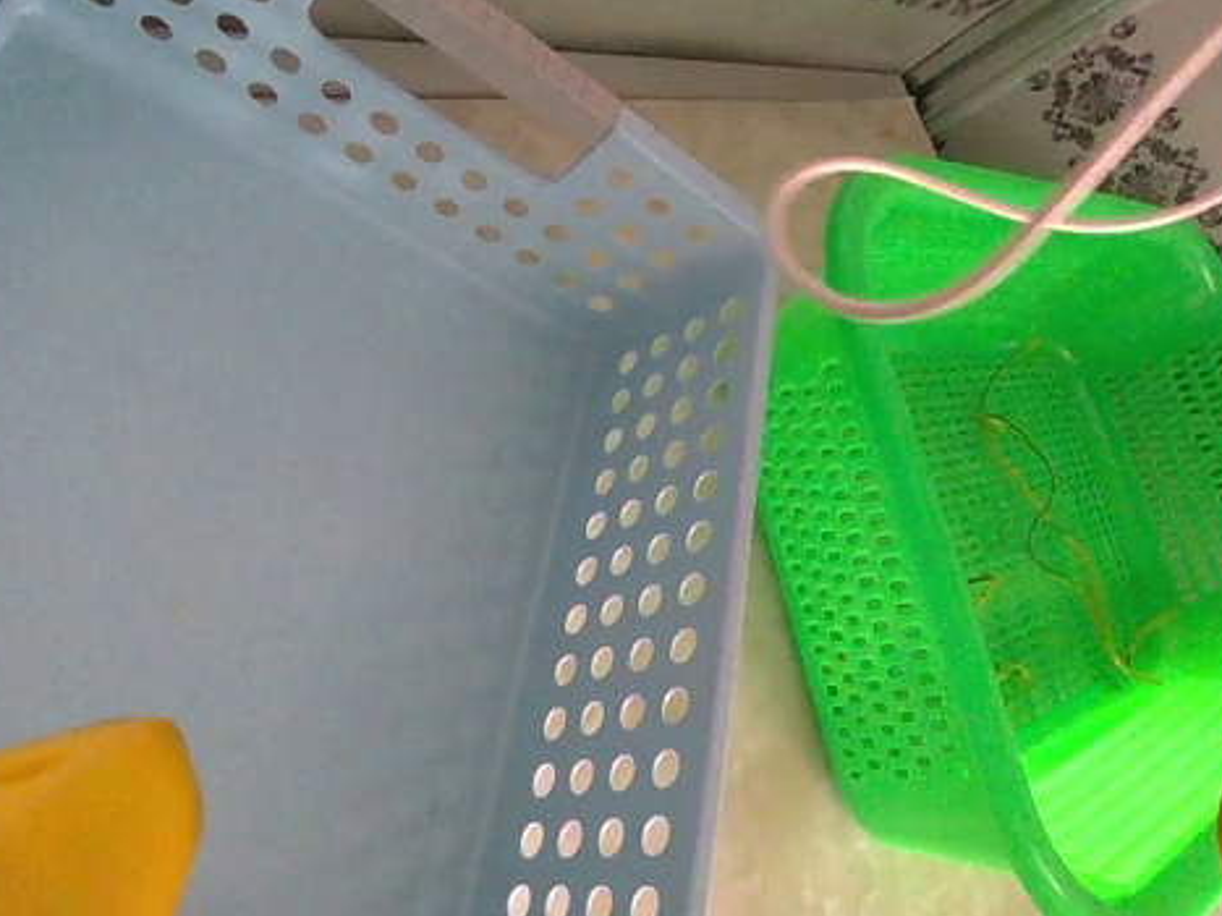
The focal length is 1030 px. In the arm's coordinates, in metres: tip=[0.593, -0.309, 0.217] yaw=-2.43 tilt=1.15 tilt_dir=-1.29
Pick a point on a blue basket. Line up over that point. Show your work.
Blue basket: at (221, 420)
Going straight down, the gripper lands at: (100, 891)
Error right in the picture ≈ -0.003 m
Error up in the picture ≈ 0.108 m
Picture right, in the arm's axes = (cos(yaw), sin(yaw)) = (cos(-2.43), sin(-2.43)) = (-0.757, -0.653)
Picture up, in the arm's axes = (-sin(yaw), cos(yaw)) = (0.653, -0.757)
Move = error right · picture right + error up · picture up = -0.003 · (-0.757, -0.653) + 0.108 · (0.653, -0.757) = (0.073, -0.080) m
Goal = tip + move = (0.593, -0.309) + (0.073, -0.080) = (0.666, -0.389) m
Length of the move = √(0.073² + (-0.080)²) = 0.108 m
Lined up to begin with (within 0.02 m)? 0.108 ≥ 0.02, so no
